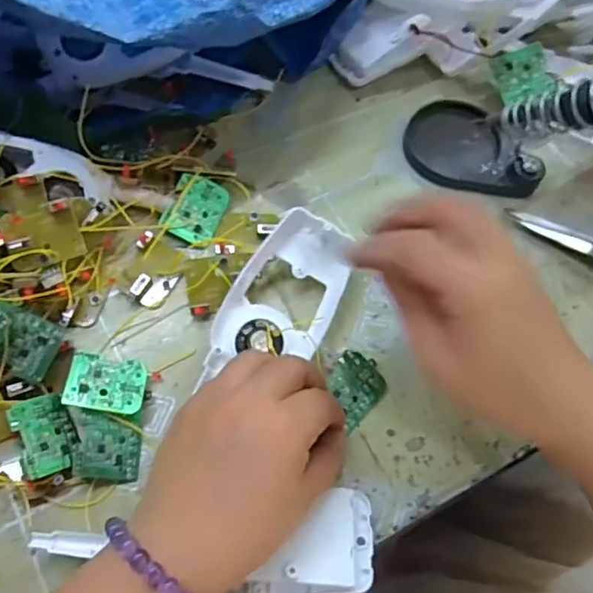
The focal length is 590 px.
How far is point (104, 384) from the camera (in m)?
0.33
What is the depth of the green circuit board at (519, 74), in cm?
40.2
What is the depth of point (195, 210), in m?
0.38
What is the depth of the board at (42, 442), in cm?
31.8
